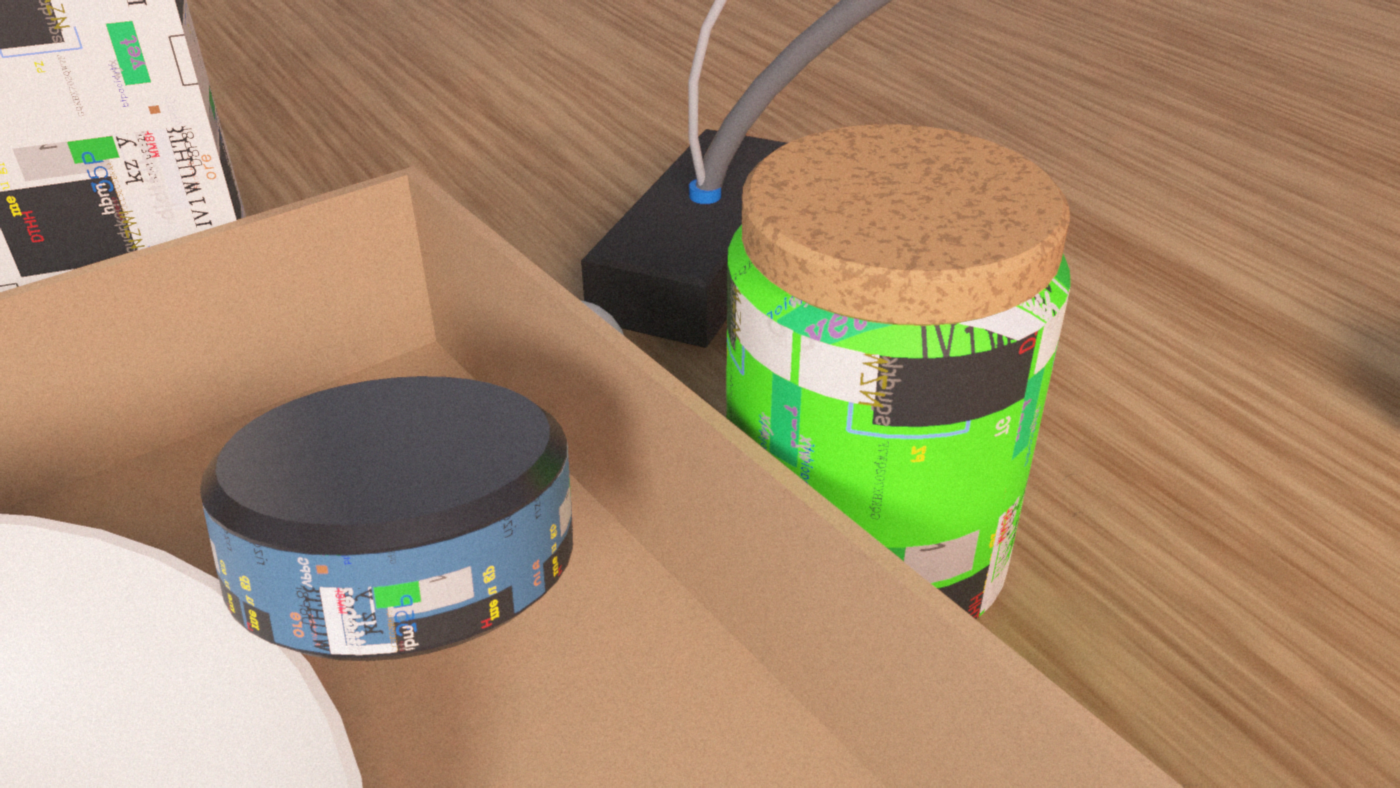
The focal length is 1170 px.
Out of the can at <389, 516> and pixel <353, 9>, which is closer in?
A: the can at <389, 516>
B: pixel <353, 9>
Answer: A
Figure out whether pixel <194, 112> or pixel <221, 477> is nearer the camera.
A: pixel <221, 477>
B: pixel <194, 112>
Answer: A
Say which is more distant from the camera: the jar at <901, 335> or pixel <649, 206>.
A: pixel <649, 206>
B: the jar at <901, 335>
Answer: A
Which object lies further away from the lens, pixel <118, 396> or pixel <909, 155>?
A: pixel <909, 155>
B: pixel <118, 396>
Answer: B
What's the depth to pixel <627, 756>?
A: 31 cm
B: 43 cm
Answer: A
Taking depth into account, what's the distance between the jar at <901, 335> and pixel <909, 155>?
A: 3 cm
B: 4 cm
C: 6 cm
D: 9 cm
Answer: C
